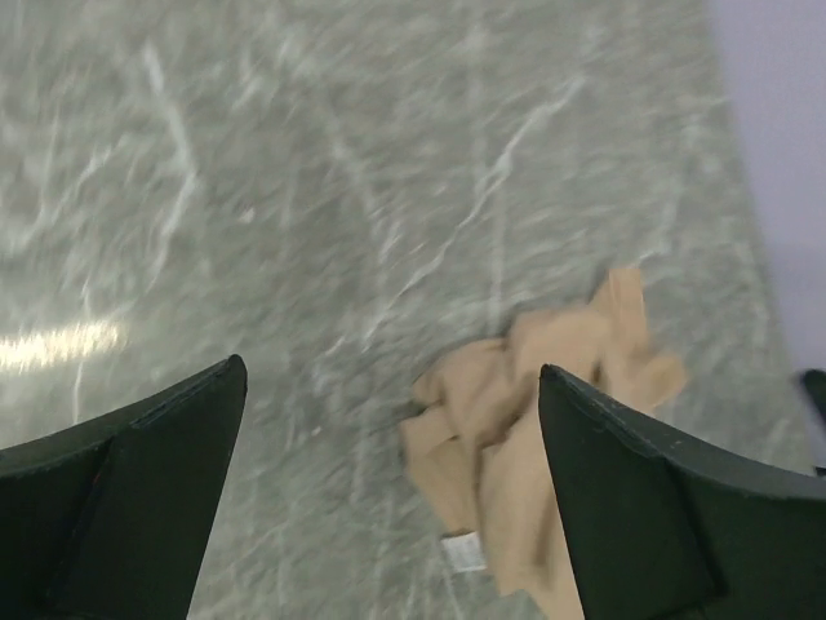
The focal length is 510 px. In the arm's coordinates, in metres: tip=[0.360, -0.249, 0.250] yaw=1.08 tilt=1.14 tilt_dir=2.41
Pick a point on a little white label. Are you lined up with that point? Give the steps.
Little white label: pixel (462, 549)
Where the gripper would land if lowered straight down: (252, 395)
Gap right in the picture ≈ 0.169 m
Gap up in the picture ≈ -0.114 m
Picture right, in the arm's axes = (cos(yaw), sin(yaw)) = (cos(1.08), sin(1.08)) = (0.471, 0.882)
Picture up, in the arm's axes = (-sin(yaw), cos(yaw)) = (-0.882, 0.471)
Move = gap right × picture right + gap up × picture up = 0.169 × (0.471, 0.882) + (-0.114) × (-0.882, 0.471) = (0.180, 0.095) m
New position = tip + move = (0.360, -0.249) + (0.180, 0.095) = (0.540, -0.154) m
Length of the move = √(0.180² + 0.095²) = 0.204 m
Lined up (within 0.02 m)? 0.204 ≥ 0.02, so no
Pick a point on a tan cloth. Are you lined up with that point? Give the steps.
Tan cloth: pixel (474, 448)
Where the gripper would land if lowered straight down: (252, 395)
Gap right in the picture ≈ 0.156 m
Gap up in the picture ≈ -0.035 m
Picture right, in the arm's axes = (cos(yaw), sin(yaw)) = (cos(1.08), sin(1.08)) = (0.471, 0.882)
Picture up, in the arm's axes = (-sin(yaw), cos(yaw)) = (-0.882, 0.471)
Move = gap right × picture right + gap up × picture up = 0.156 × (0.471, 0.882) + (-0.035) × (-0.882, 0.471) = (0.104, 0.121) m
New position = tip + move = (0.360, -0.249) + (0.104, 0.121) = (0.464, -0.128) m
Length of the move = √(0.104² + 0.121²) = 0.160 m
Lined up (within 0.02 m)? 0.160 ≥ 0.02, so no
